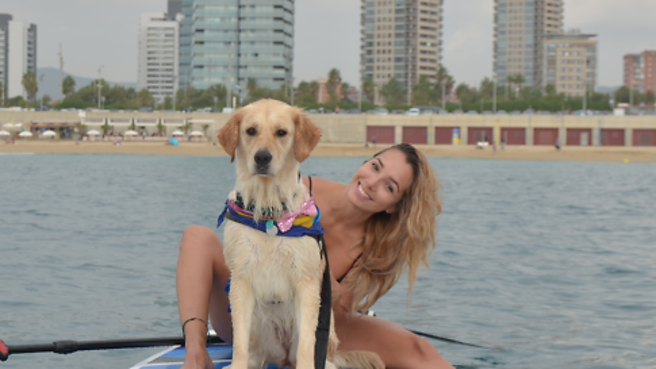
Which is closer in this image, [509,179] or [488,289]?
[488,289]

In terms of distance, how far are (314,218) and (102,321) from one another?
5.31m

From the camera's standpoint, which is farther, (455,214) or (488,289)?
(455,214)

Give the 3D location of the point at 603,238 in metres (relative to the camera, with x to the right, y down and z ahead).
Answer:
(6.33, 1.25, 19.52)

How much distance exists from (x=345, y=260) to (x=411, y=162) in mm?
822

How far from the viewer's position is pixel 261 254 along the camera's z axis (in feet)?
14.9

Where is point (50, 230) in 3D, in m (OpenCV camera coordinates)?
(-6.30, 1.05, 18.71)

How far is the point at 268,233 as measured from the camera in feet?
14.9

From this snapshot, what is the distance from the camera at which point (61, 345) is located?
5.60m

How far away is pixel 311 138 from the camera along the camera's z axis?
15.4 ft

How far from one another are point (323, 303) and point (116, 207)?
21780mm

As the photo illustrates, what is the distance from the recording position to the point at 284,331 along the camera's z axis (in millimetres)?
4980

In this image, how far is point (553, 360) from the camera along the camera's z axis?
7.97 m

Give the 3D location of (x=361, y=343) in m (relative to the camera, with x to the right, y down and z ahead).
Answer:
(0.24, 1.13, 5.91)

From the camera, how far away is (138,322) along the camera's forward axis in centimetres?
920

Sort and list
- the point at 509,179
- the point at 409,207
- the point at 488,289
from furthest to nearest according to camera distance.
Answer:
the point at 509,179
the point at 488,289
the point at 409,207

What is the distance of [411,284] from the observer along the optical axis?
19.0 feet

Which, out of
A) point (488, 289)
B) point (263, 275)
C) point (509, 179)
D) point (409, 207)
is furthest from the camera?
point (509, 179)

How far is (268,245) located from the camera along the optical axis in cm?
455

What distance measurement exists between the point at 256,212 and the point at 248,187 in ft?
0.49

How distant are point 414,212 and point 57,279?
8091 mm

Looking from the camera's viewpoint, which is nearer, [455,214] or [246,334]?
[246,334]

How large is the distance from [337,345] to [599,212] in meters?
23.0
